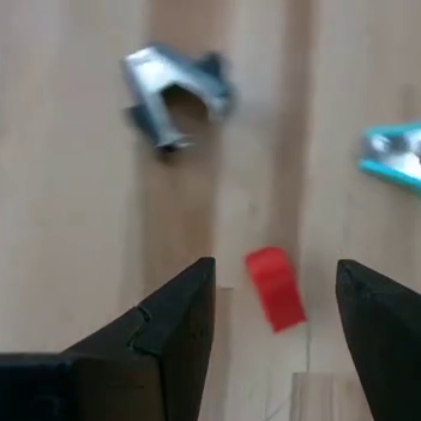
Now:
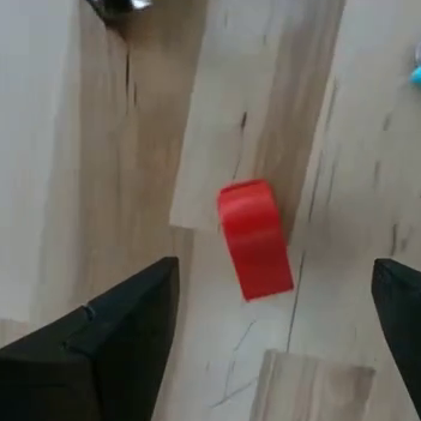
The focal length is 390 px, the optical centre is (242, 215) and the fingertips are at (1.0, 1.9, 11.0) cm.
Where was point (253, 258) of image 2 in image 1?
[275, 299]
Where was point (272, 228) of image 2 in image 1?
[287, 276]
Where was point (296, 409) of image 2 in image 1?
[323, 419]
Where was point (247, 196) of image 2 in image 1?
[266, 255]
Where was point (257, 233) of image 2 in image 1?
[277, 281]
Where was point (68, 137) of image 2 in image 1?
[135, 234]
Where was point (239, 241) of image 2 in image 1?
[264, 287]
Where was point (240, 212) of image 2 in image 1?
[263, 267]
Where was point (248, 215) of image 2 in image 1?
[270, 270]
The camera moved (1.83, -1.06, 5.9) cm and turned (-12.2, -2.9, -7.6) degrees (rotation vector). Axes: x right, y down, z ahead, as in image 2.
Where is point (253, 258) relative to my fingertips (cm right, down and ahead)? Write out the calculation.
Same point in image 1: (275, 299)
Lens distortion: small
With the camera's turn undone = (275, 299) rotated by (12.2, 2.9, 7.6) degrees = (288, 220)
Parallax in y = 220 - 258 = -38 px
Pixels from centre = 220 - 215 = 5 px
Depth = (focal length · move down - pixels from centre · move ahead) / parallax = (390 · (-1.06) - 5 · 5.9) / (-38) = (-413.4 - 29.5) / (-38) = -442.9 / (-38) = 11.7 cm
Right of the camera = (x - centre x) · depth / focal length = (253 - 242) · 11.7 / 390 = 0.3 cm
Down from the camera = (y - centre y) · depth / focal length = (258 - 215) · 11.7 / 390 = 1.3 cm
From the fingertips = (right, down, depth) - fingertips = (0.3, 1.3, 11.7) - (1.0, 1.9, 11.0) = (-0.7, -0.6, 0.7) cm
Is that point where the fingertips would close? maybe
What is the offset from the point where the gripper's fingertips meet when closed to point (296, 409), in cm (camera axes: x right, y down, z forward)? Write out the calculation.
Same point in image 1: (323, 419)
Lens distortion: small
With the camera's turn undone = (323, 419) rotated by (12.2, 2.9, 7.6) degrees = (316, 333)
Parallax in y = 333 - 409 = -76 px
Pixels from centre = 333 - 215 = 118 px
Depth = (focal length · move down - pixels from centre · move ahead) / parallax = (390 · (-1.06) - 118 · 5.9) / (-76) = (-413.4 - 696.2) / (-76) = -1109.6 / (-76) = 14.6 cm
Right of the camera = (x - centre x) · depth / focal length = (296 - 242) · 14.6 / 390 = 2.0 cm
Down from the camera = (y - centre y) · depth / focal length = (409 - 215) · 14.6 / 390 = 7.3 cm
From the fingertips = (right, down, depth) - fingertips = (2.0, 7.3, 14.6) - (1.0, 1.9, 11.0) = (1.0, 5.4, 3.6) cm
Is that point where the fingertips would close? no
